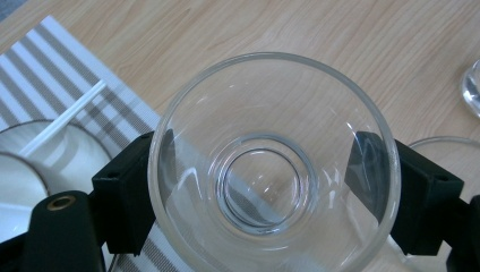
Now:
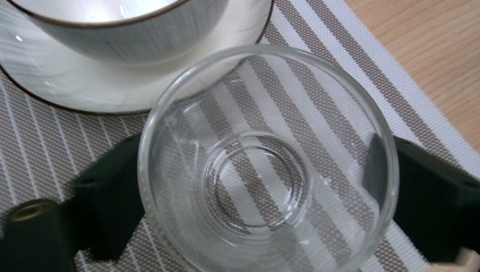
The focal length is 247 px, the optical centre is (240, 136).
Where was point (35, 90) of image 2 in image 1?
out of view
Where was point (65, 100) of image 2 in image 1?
out of view
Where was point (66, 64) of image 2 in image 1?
out of view
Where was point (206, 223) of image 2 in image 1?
out of view
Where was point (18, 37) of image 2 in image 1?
out of view
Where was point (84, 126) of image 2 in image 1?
out of view
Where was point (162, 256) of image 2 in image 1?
out of view
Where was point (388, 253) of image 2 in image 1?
out of view
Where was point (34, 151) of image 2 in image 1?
out of view
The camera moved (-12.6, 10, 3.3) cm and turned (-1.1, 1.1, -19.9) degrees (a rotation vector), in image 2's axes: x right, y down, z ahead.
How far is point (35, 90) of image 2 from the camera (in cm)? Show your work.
Match in image 1: out of view, so can't triangulate
Depth ≈ 14.3 cm
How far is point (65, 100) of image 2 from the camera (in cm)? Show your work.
Match in image 1: out of view, so can't triangulate
Depth ≈ 14.3 cm
